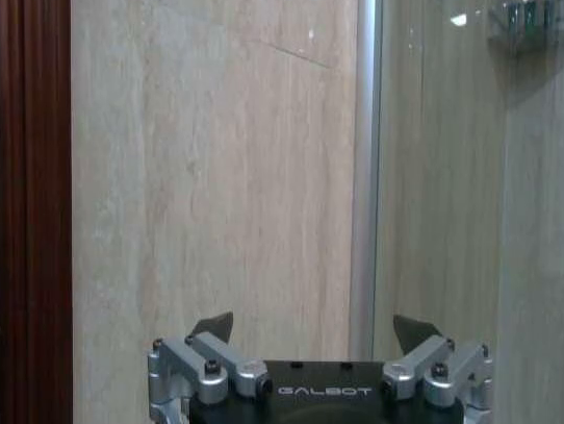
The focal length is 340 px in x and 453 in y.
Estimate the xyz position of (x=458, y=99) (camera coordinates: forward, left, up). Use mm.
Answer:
(528, -280, 134)

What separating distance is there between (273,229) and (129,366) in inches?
9.54

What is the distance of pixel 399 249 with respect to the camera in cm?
60.1

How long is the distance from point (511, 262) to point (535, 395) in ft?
0.444

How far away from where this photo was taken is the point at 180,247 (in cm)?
46.5

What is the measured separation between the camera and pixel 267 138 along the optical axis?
53.3 centimetres

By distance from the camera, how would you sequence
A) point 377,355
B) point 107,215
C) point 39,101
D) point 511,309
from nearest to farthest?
point 39,101 → point 107,215 → point 511,309 → point 377,355

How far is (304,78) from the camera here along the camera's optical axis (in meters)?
0.566

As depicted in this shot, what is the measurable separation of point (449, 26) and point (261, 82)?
12.35 inches

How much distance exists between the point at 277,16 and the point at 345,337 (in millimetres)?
439

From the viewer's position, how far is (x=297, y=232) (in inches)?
22.39

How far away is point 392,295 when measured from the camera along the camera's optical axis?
609 millimetres

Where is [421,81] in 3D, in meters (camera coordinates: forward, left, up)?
(0.575, -0.241, 0.168)

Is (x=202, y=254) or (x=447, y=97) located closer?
(x=202, y=254)

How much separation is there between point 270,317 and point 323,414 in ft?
1.461

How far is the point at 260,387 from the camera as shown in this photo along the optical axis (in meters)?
0.115

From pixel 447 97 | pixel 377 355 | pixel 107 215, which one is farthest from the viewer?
pixel 377 355

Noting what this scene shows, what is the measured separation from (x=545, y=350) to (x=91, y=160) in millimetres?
601

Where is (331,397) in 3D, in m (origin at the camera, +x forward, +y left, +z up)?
(0.115, -0.017, -0.048)

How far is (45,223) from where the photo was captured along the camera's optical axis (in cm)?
37.2

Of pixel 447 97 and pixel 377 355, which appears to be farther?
pixel 377 355

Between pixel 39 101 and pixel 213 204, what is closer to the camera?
pixel 39 101

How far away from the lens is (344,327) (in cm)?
63.4
